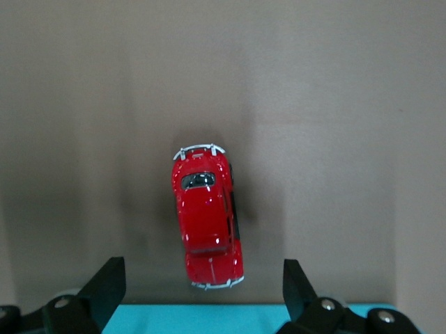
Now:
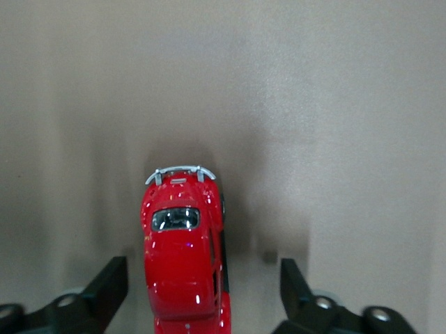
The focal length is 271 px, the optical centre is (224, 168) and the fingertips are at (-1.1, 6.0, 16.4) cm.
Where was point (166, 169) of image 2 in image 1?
[188, 147]
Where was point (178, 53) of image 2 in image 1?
[192, 61]
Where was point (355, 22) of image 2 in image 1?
[322, 29]
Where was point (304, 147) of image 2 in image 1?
[291, 125]
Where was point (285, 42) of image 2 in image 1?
[271, 48]
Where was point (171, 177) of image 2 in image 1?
[192, 153]
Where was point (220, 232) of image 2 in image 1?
[230, 192]
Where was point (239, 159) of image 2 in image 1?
[241, 138]
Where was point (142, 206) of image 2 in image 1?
[172, 176]
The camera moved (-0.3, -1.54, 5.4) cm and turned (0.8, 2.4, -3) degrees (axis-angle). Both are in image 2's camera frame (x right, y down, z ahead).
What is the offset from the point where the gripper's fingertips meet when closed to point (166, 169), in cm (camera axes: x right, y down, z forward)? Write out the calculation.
Same point in image 1: (188, 147)
Lens distortion: small
Corrected for the turn = (188, 147) rotated by (-0.8, -2.4, 3) degrees = (177, 149)
Shift in y = 149 − 169 = -20 px
Pixels from centre = 149 − 168 = -19 px
Depth = (focal length × move down − pixels from centre × move ahead) ÷ shift = (271 × (-1.54) − (-19) × 5.4) ÷ (-20) = (-417.34 − (-102.6)) ÷ (-20) = -314.74 ÷ (-20) = 15.7 cm
Right of the camera = (x − centre x) × depth ÷ focal length = (166 − 224) × 15.7 ÷ 271 = -3.4 cm
Down from the camera = (y − centre y) × depth ÷ focal length = (169 − 168) × 15.7 ÷ 271 = 0.1 cm
From the fingertips = (right, down, depth) − fingertips = (-3.4, 0.1, 15.7) − (-1.1, 6.0, 16.4) = (-2.3, -5.9, -0.7) cm
Would the fingertips close on that exact spot? no
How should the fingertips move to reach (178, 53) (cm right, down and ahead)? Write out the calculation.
Same point in image 1: (192, 61)
Lens distortion: small
Corrected for the turn = (192, 61) rotated by (-0.8, -2.4, 3) degrees = (186, 63)
Shift in y = 63 − 53 = 10 px
Pixels from centre = 63 − 168 = -105 px
Depth = (focal length × move down − pixels from centre × move ahead) ÷ shift = (271 × (-1.54) − (-105) × 5.4) ÷ 10 = (-417.34 − (-567)) ÷ 10 = 149.66 ÷ 10 = 15.0 cm
Right of the camera = (x − centre x) × depth ÷ focal length = (178 − 224) × 15.0 ÷ 271 = -2.5 cm
Down from the camera = (y − centre y) × depth ÷ focal length = (53 − 168) × 15.0 ÷ 271 = -6.4 cm
From the fingertips = (right, down, depth) − fingertips = (-2.5, -6.4, 15.0) − (-1.1, 6.0, 16.4) = (-1.4, -12.4, -1.4) cm
Would the fingertips close on that exact spot? no
